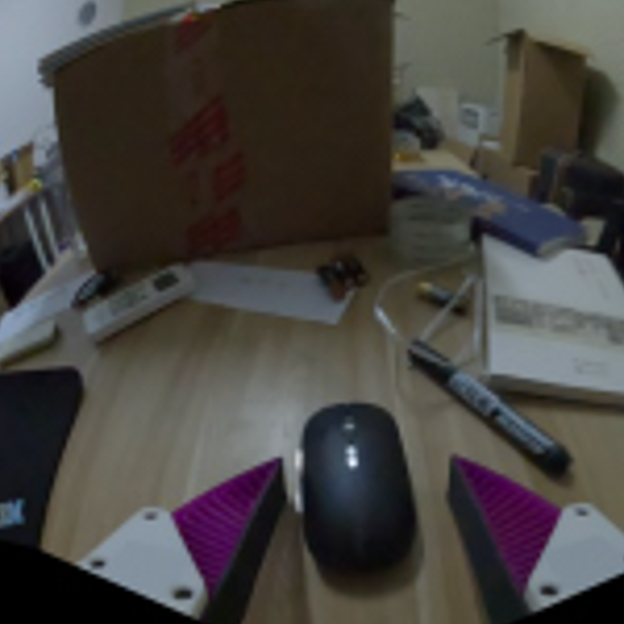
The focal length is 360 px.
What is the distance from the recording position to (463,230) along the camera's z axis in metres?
0.355

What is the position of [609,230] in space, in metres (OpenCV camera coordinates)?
(0.876, -0.257, 0.796)

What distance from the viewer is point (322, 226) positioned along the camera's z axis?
42.8 centimetres

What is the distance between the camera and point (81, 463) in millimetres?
211

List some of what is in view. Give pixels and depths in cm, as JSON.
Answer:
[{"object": "big cardboard box", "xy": [226, 118], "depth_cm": 33.9}, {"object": "mouse", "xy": [355, 484], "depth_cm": 15.6}, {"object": "black remote", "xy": [484, 401], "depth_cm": 21.0}, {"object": "wooden worktop", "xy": [247, 380], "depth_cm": 26.8}, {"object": "open book", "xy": [572, 318], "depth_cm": 25.5}]

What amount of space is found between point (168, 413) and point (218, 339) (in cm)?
8.6

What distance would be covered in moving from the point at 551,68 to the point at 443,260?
5.803ft

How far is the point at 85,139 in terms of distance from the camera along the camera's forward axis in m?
0.326

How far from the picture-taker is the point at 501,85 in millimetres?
2589

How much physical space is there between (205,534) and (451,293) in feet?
0.936

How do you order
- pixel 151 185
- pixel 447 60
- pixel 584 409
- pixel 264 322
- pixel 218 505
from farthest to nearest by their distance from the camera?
pixel 447 60
pixel 151 185
pixel 264 322
pixel 584 409
pixel 218 505

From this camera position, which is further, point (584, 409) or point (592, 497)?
point (584, 409)

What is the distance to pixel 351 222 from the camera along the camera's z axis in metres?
0.429

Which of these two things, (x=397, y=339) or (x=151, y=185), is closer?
(x=397, y=339)

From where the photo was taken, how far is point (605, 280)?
297 mm

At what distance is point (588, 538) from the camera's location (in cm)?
6.2

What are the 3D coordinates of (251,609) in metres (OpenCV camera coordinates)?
(-0.037, 0.148, 0.134)

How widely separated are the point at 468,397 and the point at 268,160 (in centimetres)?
31.0
